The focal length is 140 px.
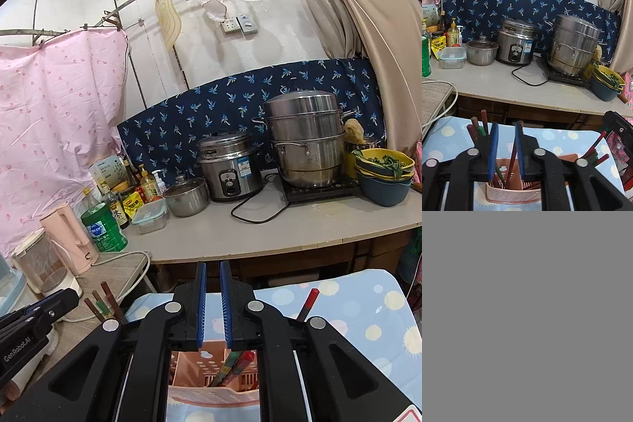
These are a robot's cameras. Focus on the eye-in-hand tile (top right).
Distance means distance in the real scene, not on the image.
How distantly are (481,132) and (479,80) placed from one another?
1.561ft

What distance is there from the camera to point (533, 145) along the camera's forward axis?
0.305ft

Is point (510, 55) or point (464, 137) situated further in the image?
point (510, 55)

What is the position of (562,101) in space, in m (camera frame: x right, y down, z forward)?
(0.165, -0.016, 0.634)

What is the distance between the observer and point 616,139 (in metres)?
0.877

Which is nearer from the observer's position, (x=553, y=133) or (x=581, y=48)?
(x=553, y=133)

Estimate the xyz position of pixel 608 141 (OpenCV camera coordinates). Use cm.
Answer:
(63.5, 29.1, 91.5)

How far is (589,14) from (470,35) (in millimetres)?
974

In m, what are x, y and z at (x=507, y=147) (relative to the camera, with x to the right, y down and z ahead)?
(-0.059, 0.132, 0.420)

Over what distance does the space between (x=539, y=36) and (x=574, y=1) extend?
408 millimetres

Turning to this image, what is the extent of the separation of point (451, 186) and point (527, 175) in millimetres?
39

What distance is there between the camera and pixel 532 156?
3.10 inches

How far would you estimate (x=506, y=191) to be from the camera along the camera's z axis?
19.4 cm

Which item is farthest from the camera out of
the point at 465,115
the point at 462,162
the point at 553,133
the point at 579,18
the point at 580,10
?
the point at 580,10

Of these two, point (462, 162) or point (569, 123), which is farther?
point (569, 123)

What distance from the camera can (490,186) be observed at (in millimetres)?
187

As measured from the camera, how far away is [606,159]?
17.6cm

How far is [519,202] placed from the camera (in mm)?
282

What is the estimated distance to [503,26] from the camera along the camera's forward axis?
68.4cm

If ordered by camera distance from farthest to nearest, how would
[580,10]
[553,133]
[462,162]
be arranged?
[580,10] → [553,133] → [462,162]

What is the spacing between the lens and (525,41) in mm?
706

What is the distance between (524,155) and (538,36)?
3.397 ft

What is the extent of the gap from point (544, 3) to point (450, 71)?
776 millimetres
